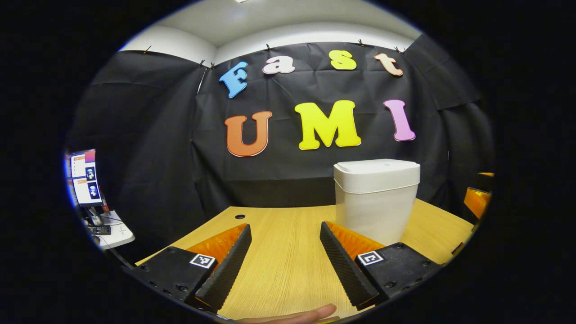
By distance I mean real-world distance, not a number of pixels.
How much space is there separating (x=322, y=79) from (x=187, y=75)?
88.1 centimetres

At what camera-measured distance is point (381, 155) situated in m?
0.634

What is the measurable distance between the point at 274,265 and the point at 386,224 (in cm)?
29.3

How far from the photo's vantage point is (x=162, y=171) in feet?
1.709

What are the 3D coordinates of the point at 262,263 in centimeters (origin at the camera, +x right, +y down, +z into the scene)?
(-6.4, 29.3, 29.6)

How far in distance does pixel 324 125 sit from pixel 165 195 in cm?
91.5

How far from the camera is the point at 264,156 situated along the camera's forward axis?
742mm

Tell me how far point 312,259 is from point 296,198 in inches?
17.35

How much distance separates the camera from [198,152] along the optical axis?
2.399ft

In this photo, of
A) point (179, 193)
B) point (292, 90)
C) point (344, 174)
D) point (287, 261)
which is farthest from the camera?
point (292, 90)

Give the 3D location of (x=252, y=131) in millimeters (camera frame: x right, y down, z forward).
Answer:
(-181, -206, 740)

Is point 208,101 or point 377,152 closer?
point 377,152

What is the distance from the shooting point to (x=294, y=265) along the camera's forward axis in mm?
281

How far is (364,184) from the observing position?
231mm

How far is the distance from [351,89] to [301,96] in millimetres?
306

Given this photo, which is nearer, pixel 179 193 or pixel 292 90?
pixel 179 193

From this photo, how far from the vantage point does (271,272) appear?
0.255 meters

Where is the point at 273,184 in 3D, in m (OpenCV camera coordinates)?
(-0.068, 0.113, 0.736)

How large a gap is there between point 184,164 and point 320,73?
3.258 ft

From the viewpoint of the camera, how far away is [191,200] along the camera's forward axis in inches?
26.38

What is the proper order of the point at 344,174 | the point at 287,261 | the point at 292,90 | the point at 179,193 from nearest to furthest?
the point at 344,174 < the point at 287,261 < the point at 179,193 < the point at 292,90

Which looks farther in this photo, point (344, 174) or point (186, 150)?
point (186, 150)

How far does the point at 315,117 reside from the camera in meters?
0.699
